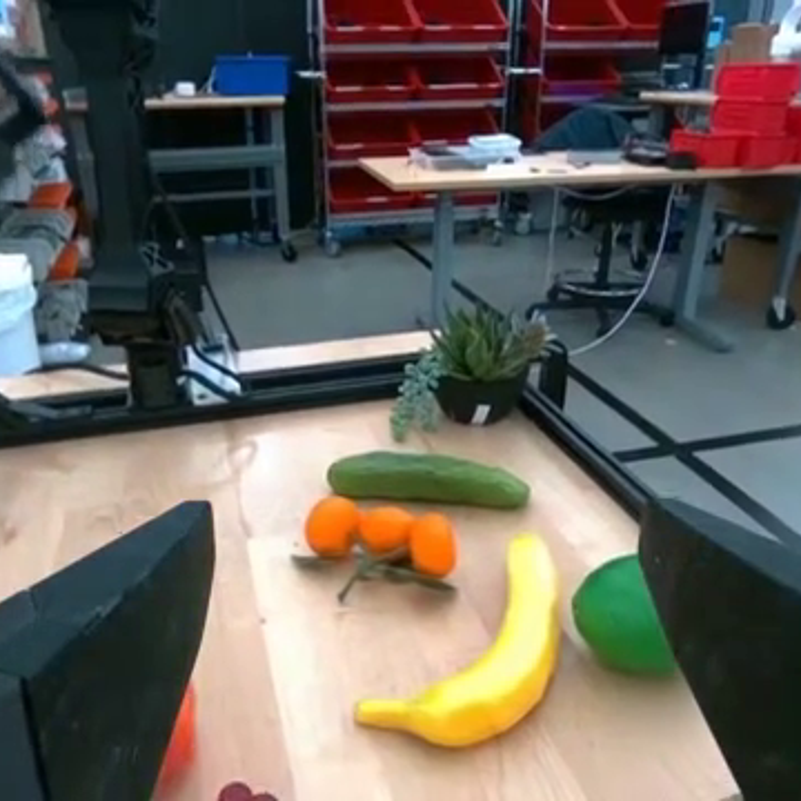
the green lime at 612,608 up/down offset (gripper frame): down by 0.197 m
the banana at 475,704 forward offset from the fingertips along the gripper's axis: 0.202 m
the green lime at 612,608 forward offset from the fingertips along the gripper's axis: 0.246 m
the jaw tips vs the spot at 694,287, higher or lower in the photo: lower
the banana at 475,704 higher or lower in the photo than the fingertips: lower
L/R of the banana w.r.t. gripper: right
